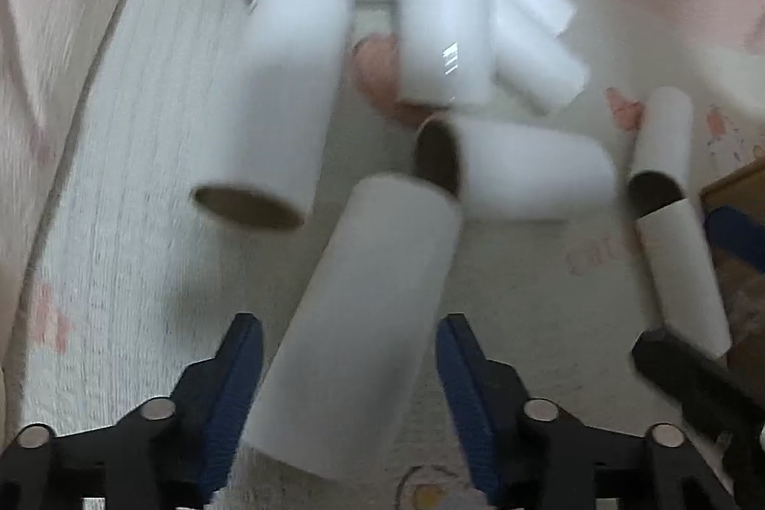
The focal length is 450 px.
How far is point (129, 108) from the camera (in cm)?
16.4
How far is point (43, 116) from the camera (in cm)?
12.4
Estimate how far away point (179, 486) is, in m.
0.061
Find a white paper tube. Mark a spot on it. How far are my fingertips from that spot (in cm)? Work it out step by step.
Where the fingertips would meet: pixel (360, 327), depth: about 13.1 cm
White paper tube: pixel (335, 393), depth: about 12.1 cm
Ahead = object depth - fingertip depth = 12.1 - 13.1 = -1.0 cm
Right of the fingertips: about -0.7 cm
Down from the fingertips: about 1.8 cm
Total distance = sqrt(ahead^2 + right^2 + down^2) = sqrt((-1.0)^2 + (-0.7)^2 + 1.8^2) = 2.2 cm
